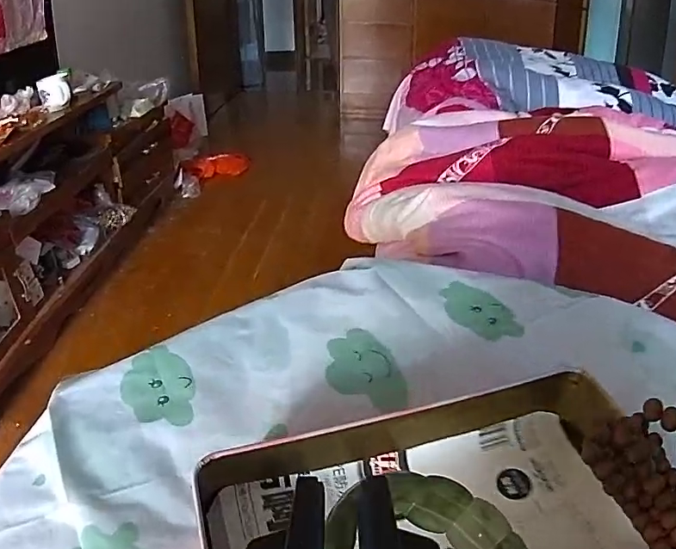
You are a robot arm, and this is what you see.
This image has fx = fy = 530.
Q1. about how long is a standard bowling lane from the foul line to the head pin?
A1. it's 60 feet, or about 18.3 meters.

Q2. the depth at the patchwork quilt at pixel [674, 211]? (Unit: inches) Round it.
A2. 24

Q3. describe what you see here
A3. a bedroom with colorful bedding, a cluttered wooden cabinet along the left, and a shallow tin holding a green ring and brown beads on a cloud-print cloth in front.

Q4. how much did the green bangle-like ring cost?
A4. can't tell from the photo

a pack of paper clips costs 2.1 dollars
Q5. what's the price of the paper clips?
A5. 2.1 dollars

Q6. please estimate depth for the cluttered wooden cabinet at pixel [3, 244]
(Unit: inches) Round it.
A6. 41

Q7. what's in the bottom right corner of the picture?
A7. a bunch of brown beads

Q8. Pick the nearer of the point at [470, 64] and the open gold tin at pixel [416, 429].
A8. open gold tin at pixel [416, 429]

